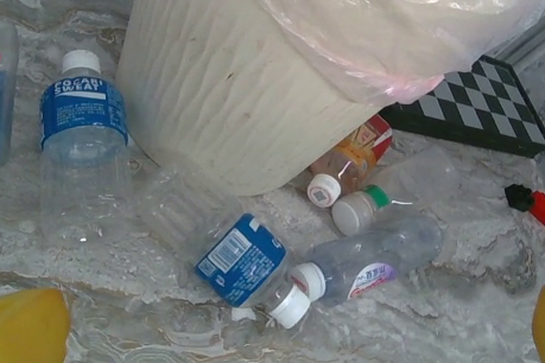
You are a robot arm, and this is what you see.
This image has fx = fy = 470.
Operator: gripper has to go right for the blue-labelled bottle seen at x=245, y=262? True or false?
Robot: false
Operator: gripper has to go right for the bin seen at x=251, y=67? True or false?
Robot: false
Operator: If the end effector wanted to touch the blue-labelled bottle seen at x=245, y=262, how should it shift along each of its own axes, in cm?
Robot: Left 3.8 cm / down 16.1 cm / forward 20.3 cm.
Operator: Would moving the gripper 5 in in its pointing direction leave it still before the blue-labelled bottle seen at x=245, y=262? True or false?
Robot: true
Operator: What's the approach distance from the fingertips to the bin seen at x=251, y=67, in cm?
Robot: Roughly 22.0 cm.
